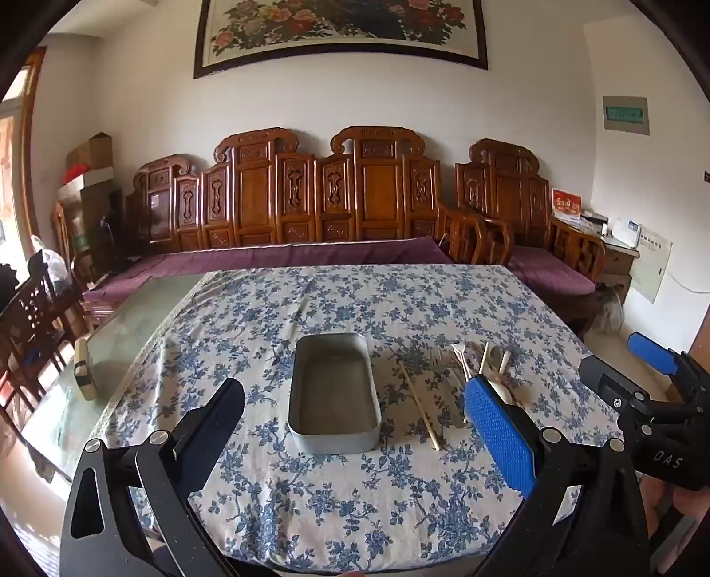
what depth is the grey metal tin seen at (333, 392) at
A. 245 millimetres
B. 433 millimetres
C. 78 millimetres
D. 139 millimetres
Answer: B.
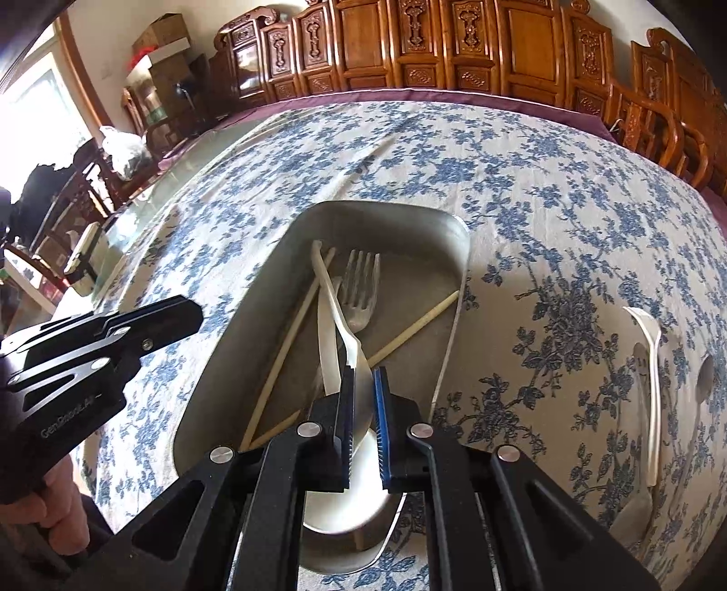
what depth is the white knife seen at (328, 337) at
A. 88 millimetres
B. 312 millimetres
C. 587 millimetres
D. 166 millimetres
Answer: D.
